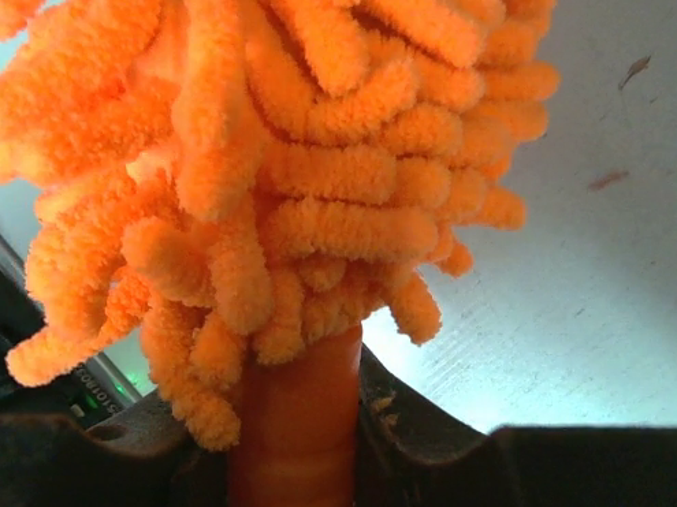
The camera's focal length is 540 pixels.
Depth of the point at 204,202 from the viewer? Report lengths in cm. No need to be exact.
7 cm
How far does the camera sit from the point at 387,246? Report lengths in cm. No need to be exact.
8 cm
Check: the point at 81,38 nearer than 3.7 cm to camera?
no
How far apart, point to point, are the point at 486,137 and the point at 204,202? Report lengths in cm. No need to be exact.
4 cm
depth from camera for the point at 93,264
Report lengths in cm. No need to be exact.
7 cm
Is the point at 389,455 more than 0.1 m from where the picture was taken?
no
